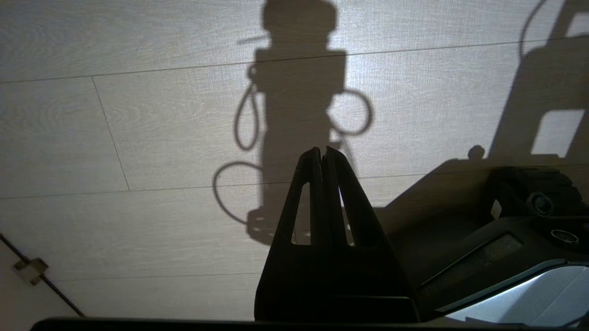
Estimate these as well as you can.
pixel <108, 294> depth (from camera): 64.2 centimeters
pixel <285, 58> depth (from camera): 43.2 centimeters
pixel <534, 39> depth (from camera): 41.3 centimeters
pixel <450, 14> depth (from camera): 40.4 centimeters
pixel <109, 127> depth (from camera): 48.1 centimeters
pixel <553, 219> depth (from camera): 31.9 centimeters
